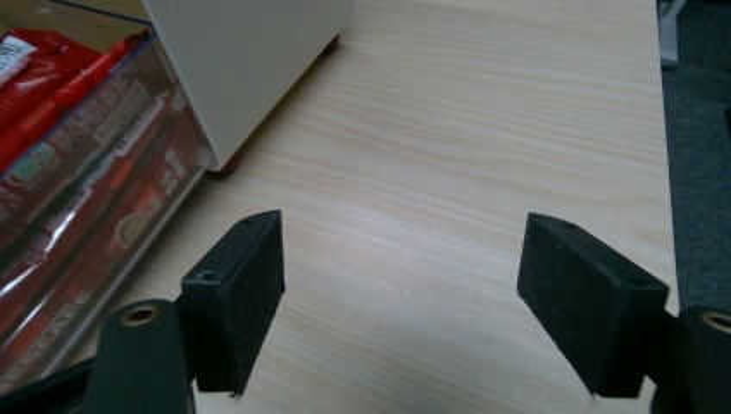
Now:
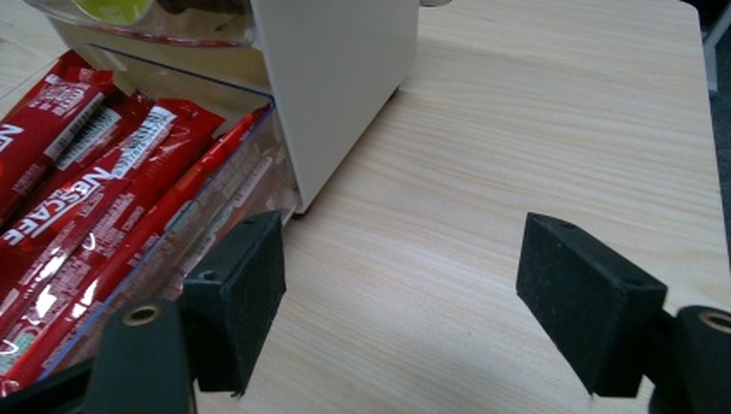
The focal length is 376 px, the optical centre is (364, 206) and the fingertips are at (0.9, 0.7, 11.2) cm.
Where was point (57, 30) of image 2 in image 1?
out of view
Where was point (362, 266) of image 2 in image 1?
[298, 229]
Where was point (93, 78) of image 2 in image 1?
out of view
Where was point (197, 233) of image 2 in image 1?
[60, 184]
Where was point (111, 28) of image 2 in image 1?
out of view
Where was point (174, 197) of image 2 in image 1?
[17, 137]
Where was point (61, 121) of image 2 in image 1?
out of view
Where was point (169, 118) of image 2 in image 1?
[26, 50]
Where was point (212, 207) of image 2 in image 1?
[79, 154]
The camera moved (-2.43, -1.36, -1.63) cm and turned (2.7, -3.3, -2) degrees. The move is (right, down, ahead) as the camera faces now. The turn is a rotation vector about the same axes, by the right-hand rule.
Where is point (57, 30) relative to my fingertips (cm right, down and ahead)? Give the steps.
In image 1: out of view, so can't triangulate
Depth ~ 17.1 cm
Right of the camera ~ -14.1 cm
Down from the camera ~ -8.1 cm
Offset = (right, down, depth) - fingertips = (-14.1, -8.1, 17.1) - (0.9, 0.7, 11.2) = (-15.0, -8.8, 5.9) cm
Would closing now pinch that exact spot? no
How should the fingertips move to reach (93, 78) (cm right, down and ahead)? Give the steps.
In image 1: out of view, so can't triangulate
Depth ~ 16.0 cm
Right of the camera ~ -11.7 cm
Down from the camera ~ -5.5 cm
Offset = (right, down, depth) - fingertips = (-11.7, -5.5, 16.0) - (0.9, 0.7, 11.2) = (-12.6, -6.2, 4.8) cm
Would closing now pinch that exact spot? no
